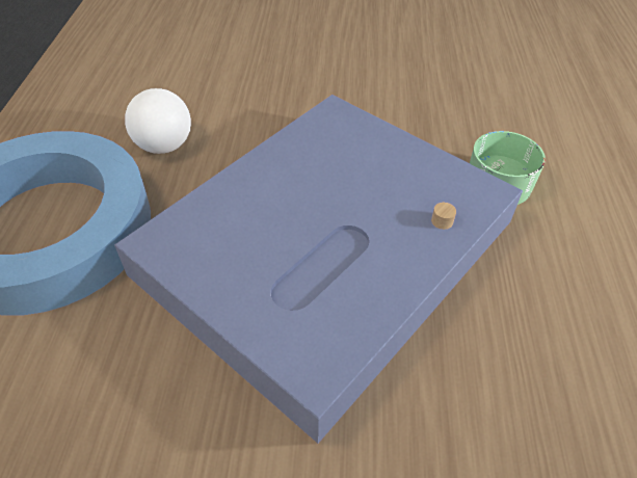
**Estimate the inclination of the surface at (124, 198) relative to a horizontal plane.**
0°

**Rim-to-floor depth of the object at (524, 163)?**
18 millimeters

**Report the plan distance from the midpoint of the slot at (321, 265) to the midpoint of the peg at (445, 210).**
68 millimeters

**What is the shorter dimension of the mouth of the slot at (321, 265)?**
20 millimeters

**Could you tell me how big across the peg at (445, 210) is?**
11 millimeters

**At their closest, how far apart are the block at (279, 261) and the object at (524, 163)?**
4 millimeters

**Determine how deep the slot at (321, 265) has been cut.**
3 millimeters

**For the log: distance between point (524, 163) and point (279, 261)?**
172 millimeters

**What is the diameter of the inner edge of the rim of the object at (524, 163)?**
38 millimeters

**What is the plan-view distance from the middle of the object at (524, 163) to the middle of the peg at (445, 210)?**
72 millimeters

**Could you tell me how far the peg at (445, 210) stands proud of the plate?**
8 millimeters

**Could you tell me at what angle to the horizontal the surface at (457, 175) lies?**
0°

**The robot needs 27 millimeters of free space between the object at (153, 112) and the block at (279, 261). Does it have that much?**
Yes

